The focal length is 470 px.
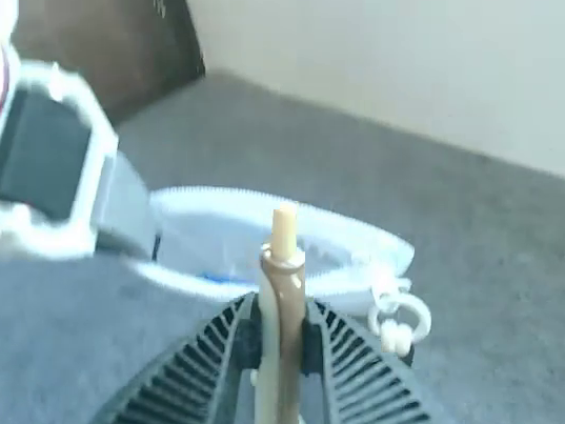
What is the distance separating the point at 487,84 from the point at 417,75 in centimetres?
8.1

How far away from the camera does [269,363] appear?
0.124m

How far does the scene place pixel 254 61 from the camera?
71.4 cm

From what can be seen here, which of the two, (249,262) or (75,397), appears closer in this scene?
(249,262)

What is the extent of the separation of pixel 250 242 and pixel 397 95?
0.412 m

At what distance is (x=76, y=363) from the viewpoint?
39.3cm

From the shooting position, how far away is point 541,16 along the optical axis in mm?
392

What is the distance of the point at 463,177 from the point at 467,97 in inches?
3.41

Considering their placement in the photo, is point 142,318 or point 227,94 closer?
point 142,318

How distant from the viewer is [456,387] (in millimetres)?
316

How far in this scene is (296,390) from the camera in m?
0.129

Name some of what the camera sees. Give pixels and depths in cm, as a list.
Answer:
- pen (281, 270): 11.7 cm

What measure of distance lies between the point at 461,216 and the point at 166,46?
1.682 feet

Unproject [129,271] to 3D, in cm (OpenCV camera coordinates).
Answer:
(-14.4, 5.7, 46.0)

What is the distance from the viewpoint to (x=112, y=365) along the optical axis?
15.15 inches

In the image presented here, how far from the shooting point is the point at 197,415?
0.287ft

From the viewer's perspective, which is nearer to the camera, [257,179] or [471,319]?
[471,319]

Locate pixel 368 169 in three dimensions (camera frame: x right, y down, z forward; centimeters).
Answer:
(9.4, -4.6, 51.1)
